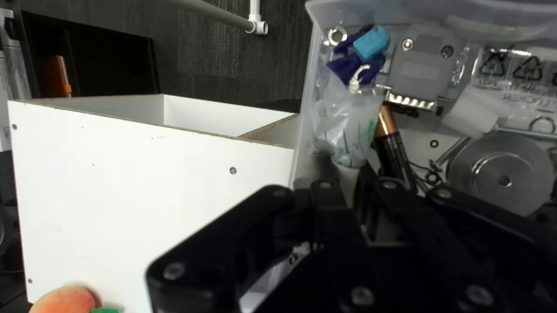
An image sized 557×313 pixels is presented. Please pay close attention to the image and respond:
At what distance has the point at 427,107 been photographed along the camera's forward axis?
0.156m

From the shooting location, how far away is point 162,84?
1233 millimetres

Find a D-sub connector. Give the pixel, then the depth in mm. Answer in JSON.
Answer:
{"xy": [415, 69], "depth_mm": 153}

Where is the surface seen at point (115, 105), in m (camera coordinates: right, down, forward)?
(-0.270, -0.086, 0.528)

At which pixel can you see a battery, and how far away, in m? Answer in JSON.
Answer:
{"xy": [394, 152], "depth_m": 0.155}

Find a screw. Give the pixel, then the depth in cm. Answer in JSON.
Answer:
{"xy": [449, 152], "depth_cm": 16.7}

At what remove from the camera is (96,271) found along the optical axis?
1.382 feet

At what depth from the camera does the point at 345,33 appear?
15.9cm

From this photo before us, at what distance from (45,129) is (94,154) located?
8.0cm

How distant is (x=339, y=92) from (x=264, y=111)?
18.44 inches

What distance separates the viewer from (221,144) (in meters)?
0.340

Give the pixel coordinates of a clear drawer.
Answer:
(340,14)

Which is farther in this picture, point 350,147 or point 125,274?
point 125,274

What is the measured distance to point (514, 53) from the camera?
0.145 meters

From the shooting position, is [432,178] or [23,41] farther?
[23,41]

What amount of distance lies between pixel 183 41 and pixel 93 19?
1.438 ft

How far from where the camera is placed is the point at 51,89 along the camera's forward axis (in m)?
0.821

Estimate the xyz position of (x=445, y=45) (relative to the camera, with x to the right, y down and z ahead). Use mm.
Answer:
(77, -52, 148)

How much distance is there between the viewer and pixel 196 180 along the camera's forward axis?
35.5 cm

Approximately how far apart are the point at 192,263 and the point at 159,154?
30.4 centimetres
